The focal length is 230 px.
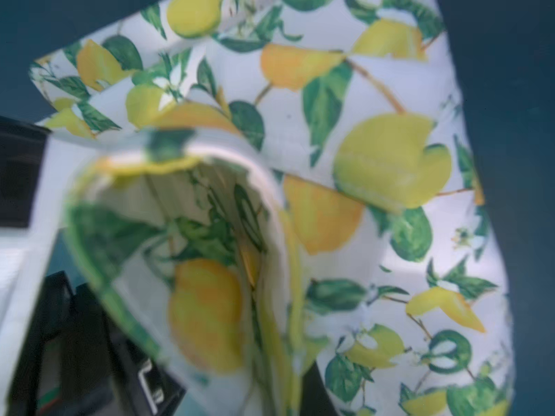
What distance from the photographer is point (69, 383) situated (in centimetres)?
7.0

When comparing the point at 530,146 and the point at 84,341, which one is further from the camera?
the point at 530,146

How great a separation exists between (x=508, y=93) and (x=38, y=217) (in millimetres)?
189

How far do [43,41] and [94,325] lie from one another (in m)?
0.142

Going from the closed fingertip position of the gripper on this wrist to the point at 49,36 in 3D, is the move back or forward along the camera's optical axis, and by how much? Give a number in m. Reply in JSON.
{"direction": "forward", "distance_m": 0.021}

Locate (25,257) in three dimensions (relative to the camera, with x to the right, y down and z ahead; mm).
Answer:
(-75, 14, 69)

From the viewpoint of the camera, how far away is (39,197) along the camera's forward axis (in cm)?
6.7

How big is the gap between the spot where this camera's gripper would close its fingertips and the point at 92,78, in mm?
140

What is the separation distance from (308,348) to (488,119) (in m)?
0.128

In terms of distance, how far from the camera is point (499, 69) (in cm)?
10.2

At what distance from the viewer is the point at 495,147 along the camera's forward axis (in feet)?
0.382

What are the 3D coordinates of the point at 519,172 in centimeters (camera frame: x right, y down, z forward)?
(12.3, -1.7, 12.0)

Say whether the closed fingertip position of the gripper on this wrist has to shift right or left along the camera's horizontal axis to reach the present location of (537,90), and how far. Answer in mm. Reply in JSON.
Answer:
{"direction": "right", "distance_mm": 121}

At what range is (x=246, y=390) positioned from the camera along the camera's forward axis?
0.222ft

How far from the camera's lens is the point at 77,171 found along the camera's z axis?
0.227ft

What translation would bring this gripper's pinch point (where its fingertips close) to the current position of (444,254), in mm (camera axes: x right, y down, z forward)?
(70, -27, 0)

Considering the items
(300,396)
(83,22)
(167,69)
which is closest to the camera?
(300,396)

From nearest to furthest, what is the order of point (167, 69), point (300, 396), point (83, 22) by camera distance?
point (300, 396), point (167, 69), point (83, 22)

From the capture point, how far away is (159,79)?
9.3 centimetres

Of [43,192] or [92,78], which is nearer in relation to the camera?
[43,192]

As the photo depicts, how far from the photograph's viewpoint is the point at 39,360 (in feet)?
0.256

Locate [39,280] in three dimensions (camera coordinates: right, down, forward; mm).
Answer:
(-72, 21, 71)

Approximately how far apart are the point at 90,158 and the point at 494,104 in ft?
0.551

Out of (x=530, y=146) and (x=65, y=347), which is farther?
(x=530, y=146)

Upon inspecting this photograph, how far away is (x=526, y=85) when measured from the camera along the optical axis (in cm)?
10.4

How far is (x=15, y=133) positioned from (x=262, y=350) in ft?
0.290

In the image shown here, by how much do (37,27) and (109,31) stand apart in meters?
0.049
